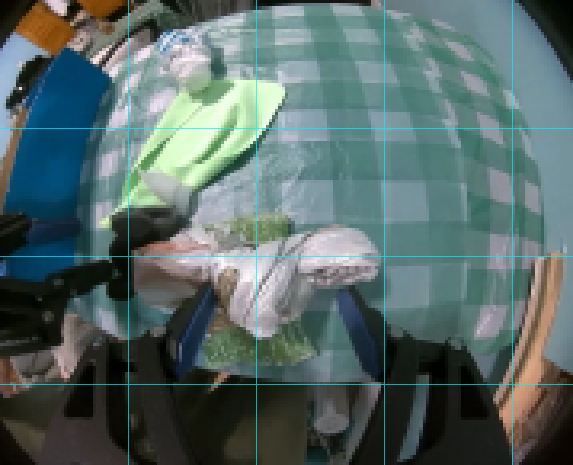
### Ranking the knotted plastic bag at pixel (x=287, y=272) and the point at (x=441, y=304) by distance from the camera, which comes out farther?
point at (x=441, y=304)

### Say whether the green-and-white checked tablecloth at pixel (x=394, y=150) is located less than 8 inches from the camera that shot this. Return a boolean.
True

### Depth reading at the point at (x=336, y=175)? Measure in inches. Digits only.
5.7

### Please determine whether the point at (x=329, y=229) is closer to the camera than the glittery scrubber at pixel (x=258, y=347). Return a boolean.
True

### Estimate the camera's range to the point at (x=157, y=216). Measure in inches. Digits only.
5.7

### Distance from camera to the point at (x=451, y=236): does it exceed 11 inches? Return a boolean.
False

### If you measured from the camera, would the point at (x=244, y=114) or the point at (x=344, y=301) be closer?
point at (x=344, y=301)

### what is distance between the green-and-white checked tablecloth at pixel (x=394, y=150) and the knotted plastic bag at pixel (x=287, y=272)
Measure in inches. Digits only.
4.7

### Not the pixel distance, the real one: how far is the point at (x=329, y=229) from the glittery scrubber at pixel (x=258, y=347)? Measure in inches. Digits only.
3.9

